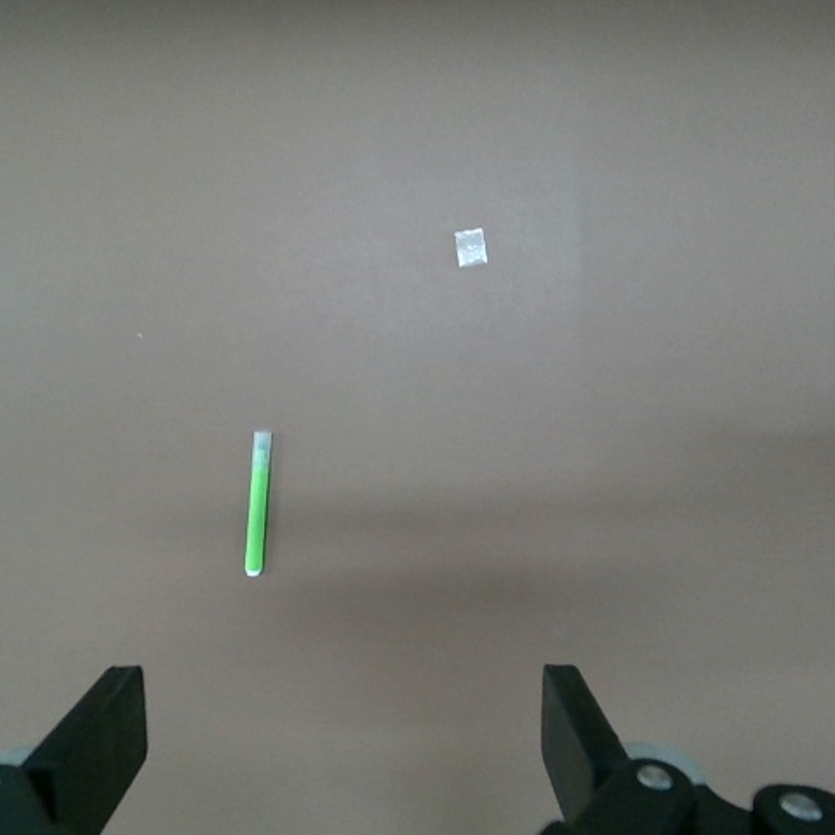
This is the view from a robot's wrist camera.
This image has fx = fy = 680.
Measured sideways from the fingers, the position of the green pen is 103 millimeters to the left.
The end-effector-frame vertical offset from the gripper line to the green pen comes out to 3 millimeters up.
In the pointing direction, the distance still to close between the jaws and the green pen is 438 millimeters.
